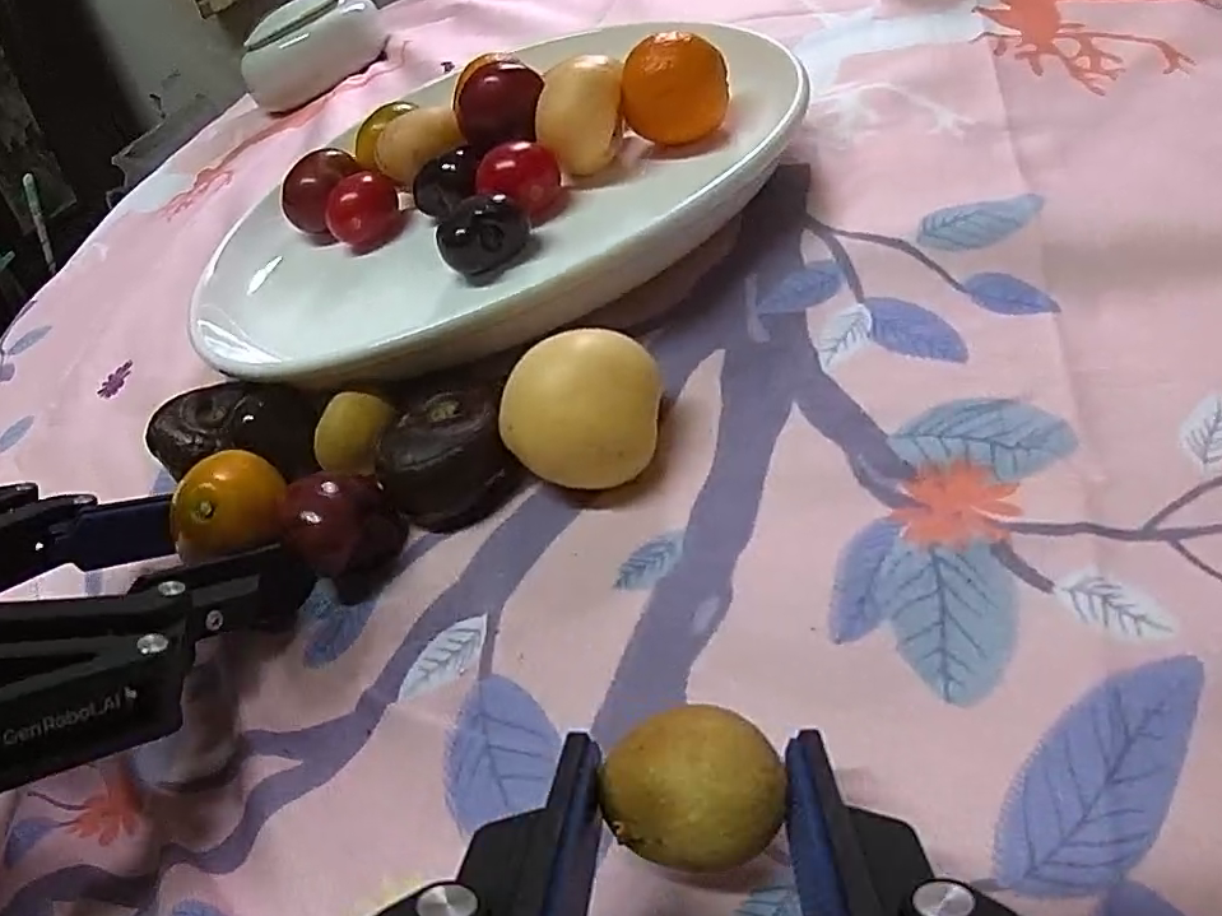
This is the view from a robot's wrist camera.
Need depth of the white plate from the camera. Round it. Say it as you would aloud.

twenty-eight centimetres

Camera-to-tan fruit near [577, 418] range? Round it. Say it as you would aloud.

seventeen centimetres

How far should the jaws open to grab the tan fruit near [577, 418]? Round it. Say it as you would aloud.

four centimetres

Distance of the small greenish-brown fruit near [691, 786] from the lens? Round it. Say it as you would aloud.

ten centimetres

